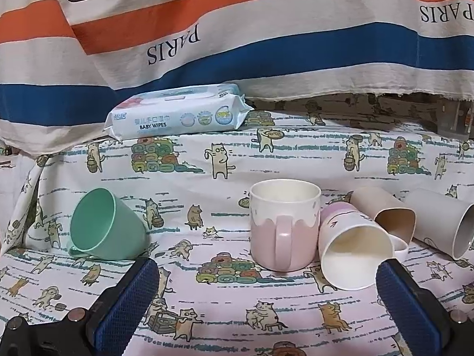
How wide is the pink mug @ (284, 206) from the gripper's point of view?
about 74 millimetres
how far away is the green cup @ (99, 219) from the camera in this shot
about 313 millimetres
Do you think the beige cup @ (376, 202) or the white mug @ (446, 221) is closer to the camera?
the white mug
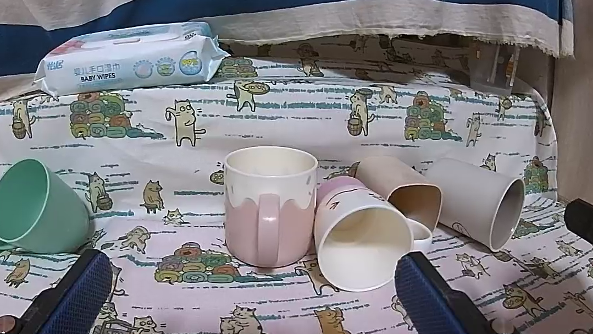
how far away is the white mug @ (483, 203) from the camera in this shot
about 272 millimetres
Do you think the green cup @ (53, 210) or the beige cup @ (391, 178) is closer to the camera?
the green cup
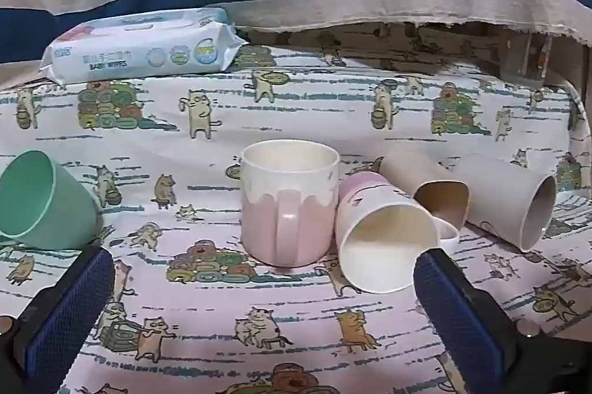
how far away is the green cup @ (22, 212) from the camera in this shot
about 301 millimetres
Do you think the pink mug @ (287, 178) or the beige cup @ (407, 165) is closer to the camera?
the pink mug
